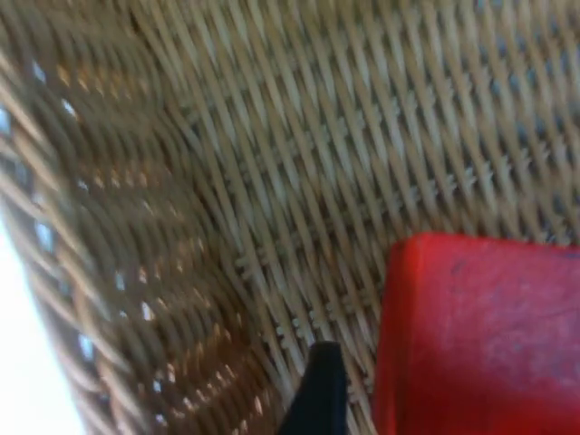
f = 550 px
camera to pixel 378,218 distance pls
Approx. 16.2 cm

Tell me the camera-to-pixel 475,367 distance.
Approx. 10.8 cm

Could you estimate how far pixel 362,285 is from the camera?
Approx. 16.2 cm

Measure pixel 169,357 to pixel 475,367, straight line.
Approx. 6.5 cm

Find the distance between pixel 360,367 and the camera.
Approx. 16.1 cm

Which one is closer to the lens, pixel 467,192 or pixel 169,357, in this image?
Pixel 169,357

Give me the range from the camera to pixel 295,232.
Approx. 16.3 cm

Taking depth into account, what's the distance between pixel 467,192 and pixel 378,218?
Approx. 2.7 cm

